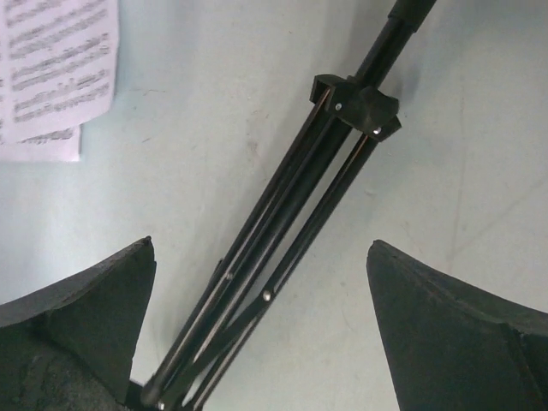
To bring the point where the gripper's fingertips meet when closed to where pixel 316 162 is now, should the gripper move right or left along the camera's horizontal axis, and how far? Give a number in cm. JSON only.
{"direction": "right", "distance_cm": 3.6}

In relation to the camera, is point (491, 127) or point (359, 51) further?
point (359, 51)

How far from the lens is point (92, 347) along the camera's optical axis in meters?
0.094

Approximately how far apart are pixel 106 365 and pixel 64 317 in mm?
30

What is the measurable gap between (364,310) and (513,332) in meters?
0.240

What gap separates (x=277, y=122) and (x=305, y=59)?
0.056m

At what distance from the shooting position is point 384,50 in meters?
0.245

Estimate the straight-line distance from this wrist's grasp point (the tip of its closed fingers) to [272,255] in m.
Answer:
0.167

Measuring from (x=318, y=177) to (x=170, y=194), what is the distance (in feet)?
0.546

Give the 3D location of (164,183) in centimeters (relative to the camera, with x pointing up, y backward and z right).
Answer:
(2.2, -37.1, -11.1)

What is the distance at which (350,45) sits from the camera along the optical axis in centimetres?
29.5

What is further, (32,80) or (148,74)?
(32,80)

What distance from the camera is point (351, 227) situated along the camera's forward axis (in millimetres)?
298

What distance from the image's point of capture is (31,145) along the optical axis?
17.71 inches

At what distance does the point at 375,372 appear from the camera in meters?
0.294

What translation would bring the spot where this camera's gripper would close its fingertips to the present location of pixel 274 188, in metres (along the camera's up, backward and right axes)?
(0.030, -0.131, 0.006)

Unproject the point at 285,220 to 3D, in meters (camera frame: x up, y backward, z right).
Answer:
(-0.011, -0.282, 0.009)

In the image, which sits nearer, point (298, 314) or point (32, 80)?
point (298, 314)

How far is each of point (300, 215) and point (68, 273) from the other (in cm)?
30.2

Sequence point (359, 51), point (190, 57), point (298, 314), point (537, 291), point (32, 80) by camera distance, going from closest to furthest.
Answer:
point (537, 291)
point (359, 51)
point (298, 314)
point (190, 57)
point (32, 80)

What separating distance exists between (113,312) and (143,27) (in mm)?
356

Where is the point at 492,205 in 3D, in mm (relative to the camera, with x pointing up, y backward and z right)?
(0, -259, 152)

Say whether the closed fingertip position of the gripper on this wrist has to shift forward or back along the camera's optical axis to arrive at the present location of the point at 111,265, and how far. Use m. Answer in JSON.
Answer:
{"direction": "back", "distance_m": 0.039}

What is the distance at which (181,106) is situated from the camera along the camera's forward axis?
36.0cm

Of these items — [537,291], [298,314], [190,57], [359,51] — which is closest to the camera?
[537,291]

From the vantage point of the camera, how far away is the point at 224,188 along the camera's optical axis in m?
0.343

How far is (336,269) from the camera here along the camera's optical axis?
30.4cm
